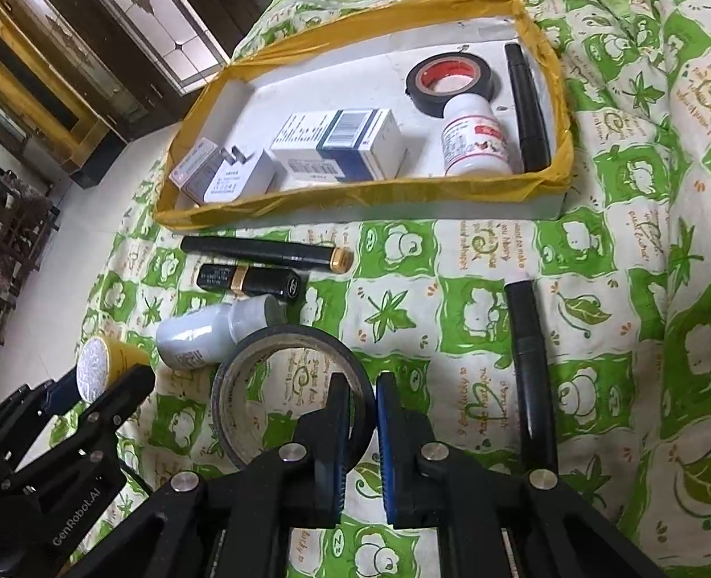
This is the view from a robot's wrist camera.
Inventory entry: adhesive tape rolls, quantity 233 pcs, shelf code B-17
Question: Say how far the tape roll @ x=292, y=395 is from the black tube @ x=533, y=364. Use a full sentence.
Answer: The estimated distance from the black tube @ x=533, y=364 to the tape roll @ x=292, y=395 is 4.6 in.

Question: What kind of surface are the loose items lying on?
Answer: A green and white patterned cloth

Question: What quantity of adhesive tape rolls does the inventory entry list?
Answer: The entry lists 233 pcs of adhesive tape rolls.

Question: I want to know how far the black tube @ x=533, y=364 is from the camera. Use a full sentence.
Answer: The black tube @ x=533, y=364 has a depth from the camera of 4.9 in.

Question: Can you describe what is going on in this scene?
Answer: A black robotic gripper reaches over a green and white patterned cloth, with a roll of tape at its jaws. Small bottles and dark, slender tube-like items lie on the cloth nearby. Behind them is an open white box edged with yellow-brown tape, holding small cartons, a white bottle, a black tape roll and a few other items.

